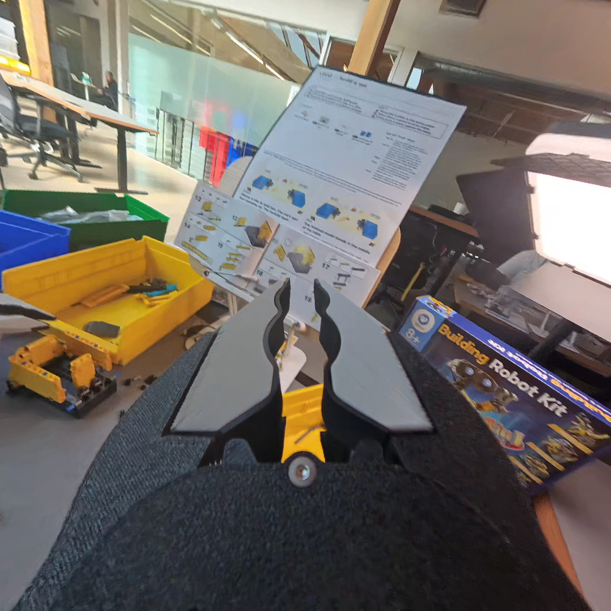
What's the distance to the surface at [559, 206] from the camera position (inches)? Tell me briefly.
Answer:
The surface at [559, 206] has a depth from the camera of 12.6 in.
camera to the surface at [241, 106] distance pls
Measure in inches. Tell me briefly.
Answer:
Relative to the camera, the surface at [241, 106] sits at a depth of 159.0 in.
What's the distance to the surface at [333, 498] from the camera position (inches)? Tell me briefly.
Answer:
The depth of the surface at [333, 498] is 1.9 in.
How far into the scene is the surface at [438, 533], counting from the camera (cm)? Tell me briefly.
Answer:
The distance from the camera to the surface at [438, 533] is 4.3 cm.
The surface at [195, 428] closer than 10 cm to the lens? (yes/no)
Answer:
Yes.
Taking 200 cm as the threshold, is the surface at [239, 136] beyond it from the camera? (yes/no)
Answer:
Yes.
